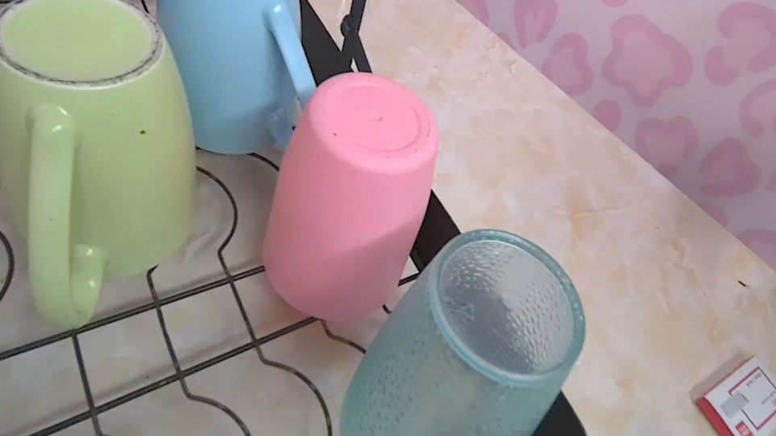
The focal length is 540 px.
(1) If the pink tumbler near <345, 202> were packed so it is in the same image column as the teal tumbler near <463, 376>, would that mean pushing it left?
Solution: no
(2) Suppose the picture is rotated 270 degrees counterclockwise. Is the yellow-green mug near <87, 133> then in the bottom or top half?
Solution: top
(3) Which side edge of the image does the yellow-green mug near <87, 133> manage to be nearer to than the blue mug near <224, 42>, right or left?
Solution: left
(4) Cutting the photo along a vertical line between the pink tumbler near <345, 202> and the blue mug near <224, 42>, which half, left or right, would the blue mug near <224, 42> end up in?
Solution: left
